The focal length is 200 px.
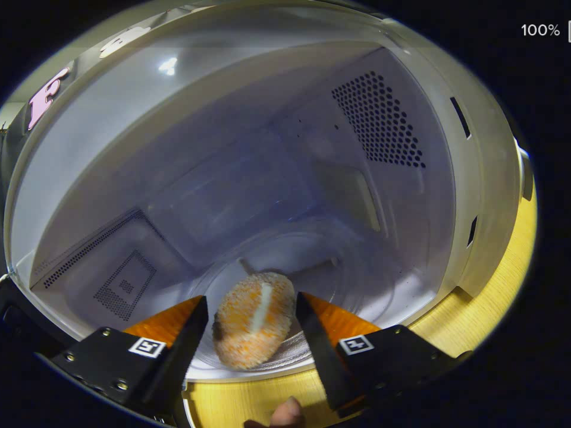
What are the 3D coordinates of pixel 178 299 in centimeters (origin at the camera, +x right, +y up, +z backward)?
(-15.0, -14.4, -21.8)

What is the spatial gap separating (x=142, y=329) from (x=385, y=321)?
0.544 feet

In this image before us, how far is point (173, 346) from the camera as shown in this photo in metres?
0.059

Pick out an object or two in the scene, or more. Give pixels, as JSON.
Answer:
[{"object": "crumbed food ball", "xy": [254, 318]}]

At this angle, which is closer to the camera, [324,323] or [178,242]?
[324,323]

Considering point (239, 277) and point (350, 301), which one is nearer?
point (350, 301)

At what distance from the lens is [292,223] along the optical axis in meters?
0.310

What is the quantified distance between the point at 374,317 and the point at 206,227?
29.5 cm

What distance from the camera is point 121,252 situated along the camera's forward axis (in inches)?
7.47

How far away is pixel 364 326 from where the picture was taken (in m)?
0.085

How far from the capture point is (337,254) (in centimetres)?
20.9

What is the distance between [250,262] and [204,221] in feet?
0.388

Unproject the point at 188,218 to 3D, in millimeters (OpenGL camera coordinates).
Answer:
(-166, -8, -298)

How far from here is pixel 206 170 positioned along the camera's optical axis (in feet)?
0.895

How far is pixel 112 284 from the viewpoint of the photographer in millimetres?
140

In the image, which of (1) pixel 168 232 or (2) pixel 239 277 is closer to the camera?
(2) pixel 239 277

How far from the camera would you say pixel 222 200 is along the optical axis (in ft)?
0.988

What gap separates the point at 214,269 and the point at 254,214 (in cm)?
12.6
